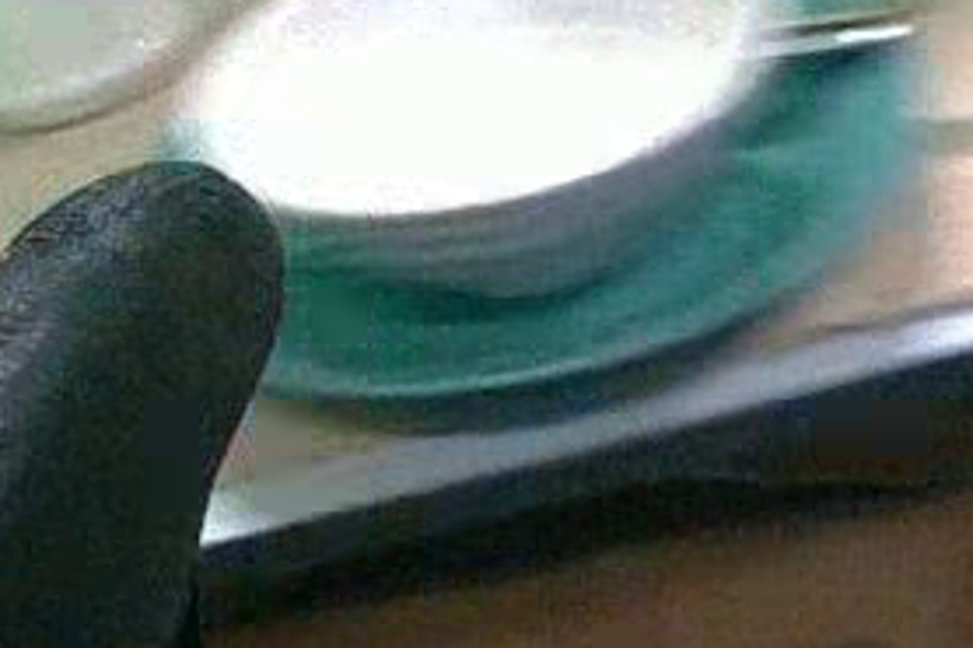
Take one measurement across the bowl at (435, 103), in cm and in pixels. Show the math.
Real size ~ 15.1 cm
Opposite edges: (187, 103), (747, 103)
Size in the image = 747 - 187 = 560 px
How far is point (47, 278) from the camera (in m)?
0.079
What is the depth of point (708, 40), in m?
0.402
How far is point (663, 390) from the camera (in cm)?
34.9
